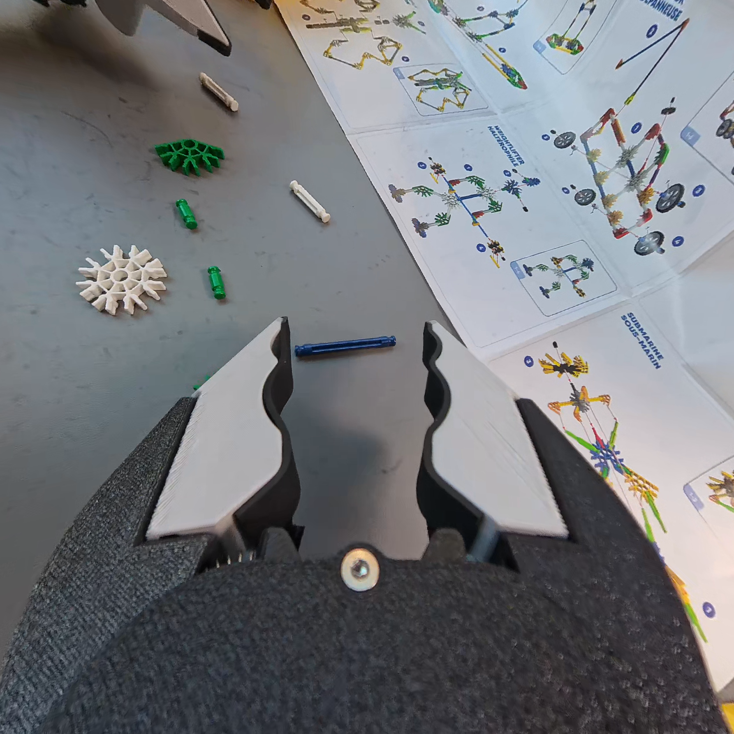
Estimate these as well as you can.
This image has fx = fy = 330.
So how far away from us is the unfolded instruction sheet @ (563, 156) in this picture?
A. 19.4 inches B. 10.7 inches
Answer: B
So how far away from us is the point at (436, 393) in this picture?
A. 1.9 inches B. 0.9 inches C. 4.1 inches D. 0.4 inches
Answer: C
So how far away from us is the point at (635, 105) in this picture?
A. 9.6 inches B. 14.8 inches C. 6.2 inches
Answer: A
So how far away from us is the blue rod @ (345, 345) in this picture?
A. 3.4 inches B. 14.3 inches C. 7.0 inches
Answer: C
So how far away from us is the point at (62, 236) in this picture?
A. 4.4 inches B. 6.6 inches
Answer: B
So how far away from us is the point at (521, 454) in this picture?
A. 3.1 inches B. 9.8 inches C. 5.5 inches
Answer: A
